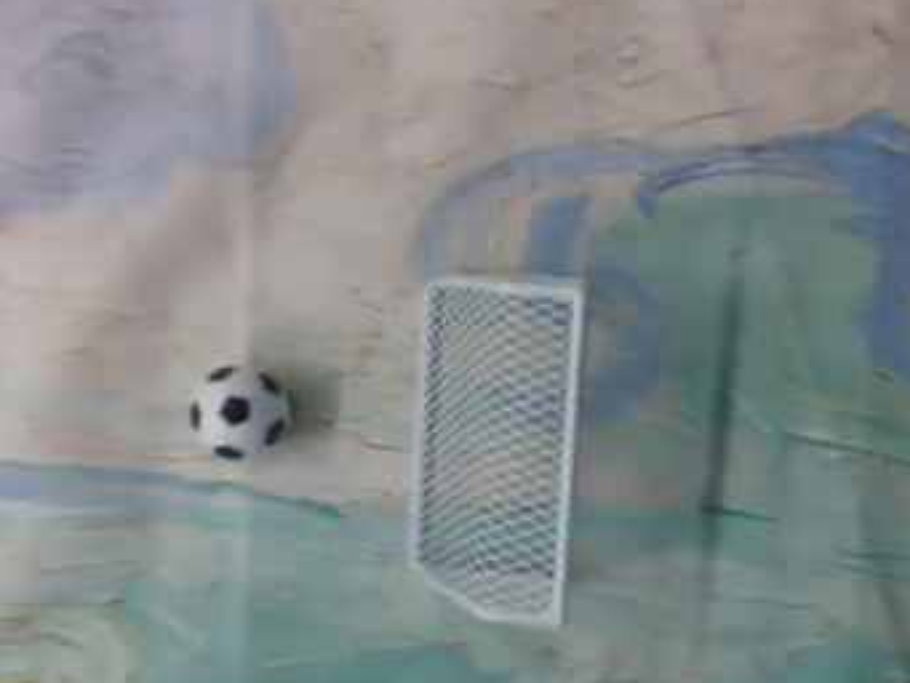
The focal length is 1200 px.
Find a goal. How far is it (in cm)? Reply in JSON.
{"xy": [500, 449], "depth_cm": 44.4}
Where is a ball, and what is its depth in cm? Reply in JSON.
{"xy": [238, 409], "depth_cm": 42.0}
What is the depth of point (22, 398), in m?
0.459
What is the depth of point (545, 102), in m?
0.430
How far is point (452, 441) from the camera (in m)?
0.445
